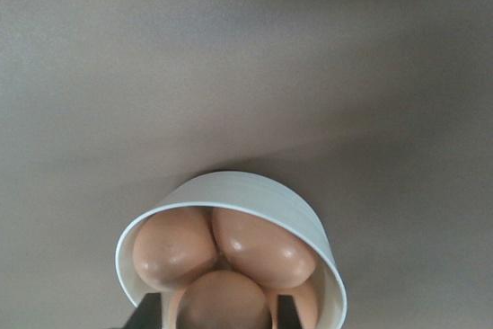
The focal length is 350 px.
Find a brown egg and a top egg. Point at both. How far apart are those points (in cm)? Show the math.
Brown egg: at (260, 249), depth ≈ 15.8 cm
Top egg: at (174, 253), depth ≈ 16.6 cm
Difference in the image plane ≈ 4.1 cm
Depth difference = 16.6 - 15.8 = 0.8 cm
Total distance = √(difference in the image plane² + depth difference²) = √(4.1² + 0.8²) = 4.2 cm
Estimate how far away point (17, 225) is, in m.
0.255
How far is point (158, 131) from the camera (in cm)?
18.3
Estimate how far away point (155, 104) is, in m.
0.175
